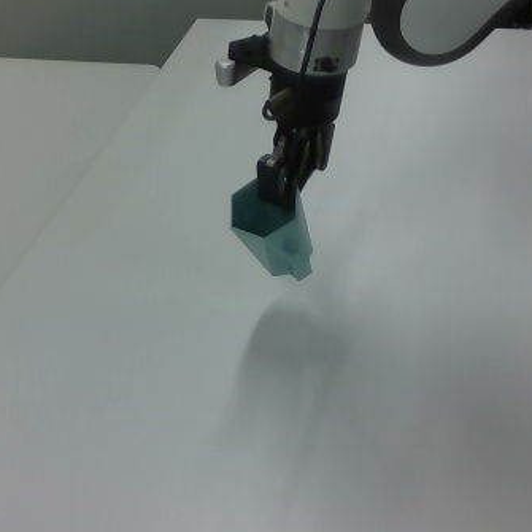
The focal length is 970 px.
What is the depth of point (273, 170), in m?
0.993
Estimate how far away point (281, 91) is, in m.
0.970
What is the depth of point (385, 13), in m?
0.819
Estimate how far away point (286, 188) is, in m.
1.029
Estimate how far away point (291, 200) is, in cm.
106.7
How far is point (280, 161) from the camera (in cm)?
99.0
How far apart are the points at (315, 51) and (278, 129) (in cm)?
9.8
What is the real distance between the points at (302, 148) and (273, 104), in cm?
5.8
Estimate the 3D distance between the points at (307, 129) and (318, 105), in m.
0.048
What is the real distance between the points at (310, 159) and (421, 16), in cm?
26.0
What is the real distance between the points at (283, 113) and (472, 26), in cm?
22.3
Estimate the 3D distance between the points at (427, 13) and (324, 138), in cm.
27.2
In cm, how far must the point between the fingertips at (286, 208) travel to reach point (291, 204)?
1.7
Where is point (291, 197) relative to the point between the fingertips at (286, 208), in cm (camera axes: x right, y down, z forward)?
0.2, -1.1, -2.1
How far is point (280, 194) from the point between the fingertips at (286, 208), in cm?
2.8
